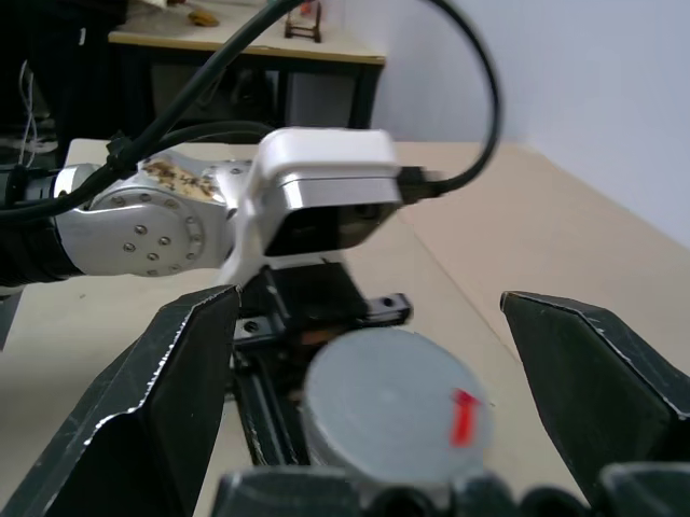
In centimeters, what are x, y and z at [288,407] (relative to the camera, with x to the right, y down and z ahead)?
(-1.8, 5.6, 15.6)

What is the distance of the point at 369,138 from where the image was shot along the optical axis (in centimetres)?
14.3

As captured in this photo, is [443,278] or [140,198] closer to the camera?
[140,198]

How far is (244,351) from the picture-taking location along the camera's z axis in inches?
5.99

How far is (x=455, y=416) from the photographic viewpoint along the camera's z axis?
0.110 m

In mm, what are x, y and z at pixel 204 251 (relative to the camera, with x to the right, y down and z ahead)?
(-67, -3, 215)

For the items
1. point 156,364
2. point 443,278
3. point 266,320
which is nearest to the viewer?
point 156,364

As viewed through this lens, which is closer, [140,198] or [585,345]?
[585,345]

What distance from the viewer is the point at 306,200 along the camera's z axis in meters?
0.126

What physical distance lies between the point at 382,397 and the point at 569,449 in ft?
0.152

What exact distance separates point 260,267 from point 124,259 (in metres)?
0.082

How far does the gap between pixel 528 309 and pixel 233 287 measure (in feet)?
0.216

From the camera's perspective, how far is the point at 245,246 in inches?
6.35

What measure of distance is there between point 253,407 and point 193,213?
0.095m

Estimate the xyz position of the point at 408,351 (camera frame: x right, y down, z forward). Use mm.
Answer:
(21, 29, 128)

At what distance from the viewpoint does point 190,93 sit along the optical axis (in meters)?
0.138

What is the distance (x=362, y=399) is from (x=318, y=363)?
17 millimetres

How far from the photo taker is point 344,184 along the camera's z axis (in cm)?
13.4

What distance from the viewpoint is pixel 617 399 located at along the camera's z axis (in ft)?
0.214

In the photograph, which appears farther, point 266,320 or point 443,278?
point 443,278

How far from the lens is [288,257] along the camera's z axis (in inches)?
6.54

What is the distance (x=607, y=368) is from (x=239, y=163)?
19.7 centimetres

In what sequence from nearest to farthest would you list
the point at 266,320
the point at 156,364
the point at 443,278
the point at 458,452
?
the point at 156,364, the point at 458,452, the point at 266,320, the point at 443,278
